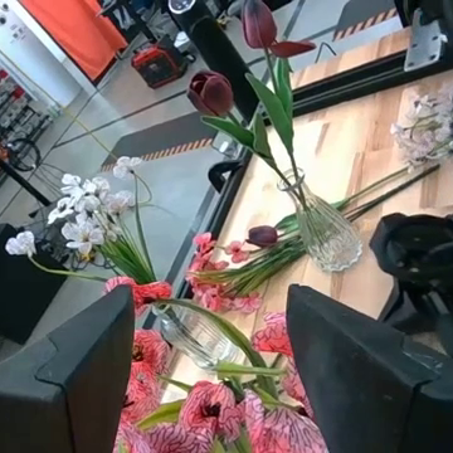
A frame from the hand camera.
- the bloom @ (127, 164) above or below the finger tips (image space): above
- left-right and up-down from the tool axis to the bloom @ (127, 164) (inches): left 2.7, then down 1.4
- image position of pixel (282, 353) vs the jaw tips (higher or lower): lower
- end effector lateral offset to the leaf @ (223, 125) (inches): right 1.3
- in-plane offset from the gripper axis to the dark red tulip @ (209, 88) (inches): right 0.6, then up 2.0
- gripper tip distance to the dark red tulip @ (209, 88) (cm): 24.5
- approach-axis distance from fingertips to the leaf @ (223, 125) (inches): 11.3
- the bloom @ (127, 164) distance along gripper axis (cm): 38.4
